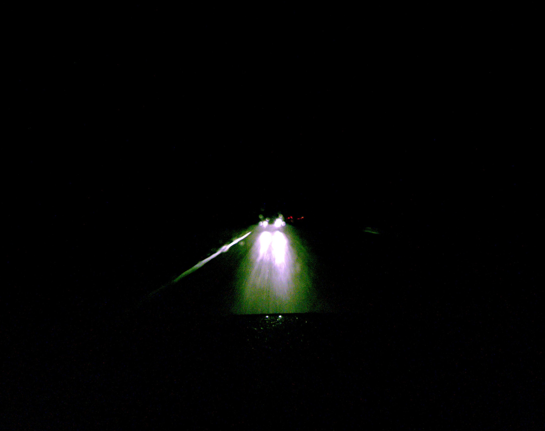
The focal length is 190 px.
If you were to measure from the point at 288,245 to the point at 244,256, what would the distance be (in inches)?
128

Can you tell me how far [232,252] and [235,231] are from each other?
924 centimetres

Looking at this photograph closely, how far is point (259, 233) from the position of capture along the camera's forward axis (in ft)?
60.5

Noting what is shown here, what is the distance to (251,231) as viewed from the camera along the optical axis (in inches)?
799

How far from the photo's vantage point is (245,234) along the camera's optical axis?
54.2ft

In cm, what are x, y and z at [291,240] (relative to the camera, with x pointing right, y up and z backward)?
(120, -154, -1269)

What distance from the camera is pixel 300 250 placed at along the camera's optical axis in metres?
9.32

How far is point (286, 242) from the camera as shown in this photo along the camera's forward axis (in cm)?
1226

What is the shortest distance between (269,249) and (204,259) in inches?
134

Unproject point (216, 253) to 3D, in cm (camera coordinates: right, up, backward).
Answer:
(-253, -158, -851)

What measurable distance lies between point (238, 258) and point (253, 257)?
1.93 ft

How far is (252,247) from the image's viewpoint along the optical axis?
10.6 meters

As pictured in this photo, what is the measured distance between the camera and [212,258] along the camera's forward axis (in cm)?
765

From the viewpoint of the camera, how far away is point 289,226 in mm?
27699

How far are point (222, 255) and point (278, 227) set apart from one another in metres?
15.8

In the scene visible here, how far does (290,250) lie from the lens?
9289 millimetres

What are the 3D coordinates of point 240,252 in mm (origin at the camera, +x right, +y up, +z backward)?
(-1573, -1652, -9073)
